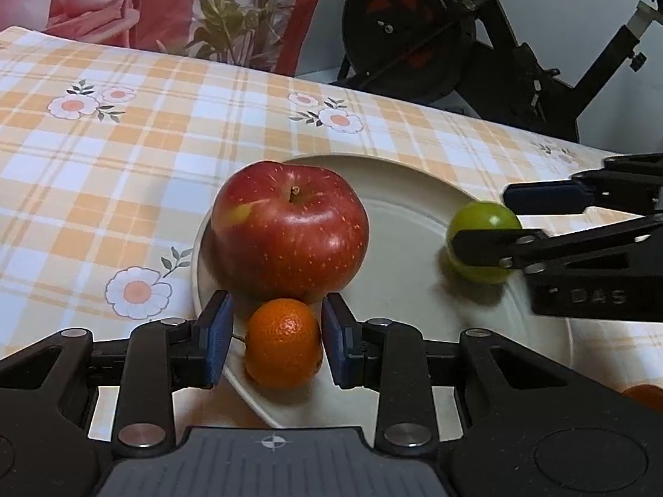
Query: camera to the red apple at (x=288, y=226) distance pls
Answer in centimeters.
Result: approx. 16.9 centimeters
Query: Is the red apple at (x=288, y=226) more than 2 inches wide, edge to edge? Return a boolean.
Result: true
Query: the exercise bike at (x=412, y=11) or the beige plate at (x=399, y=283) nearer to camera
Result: the beige plate
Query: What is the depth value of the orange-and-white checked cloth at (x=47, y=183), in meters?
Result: approx. 0.242 meters
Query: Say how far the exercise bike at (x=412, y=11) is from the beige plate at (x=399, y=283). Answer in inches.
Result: approx. 47.7 inches
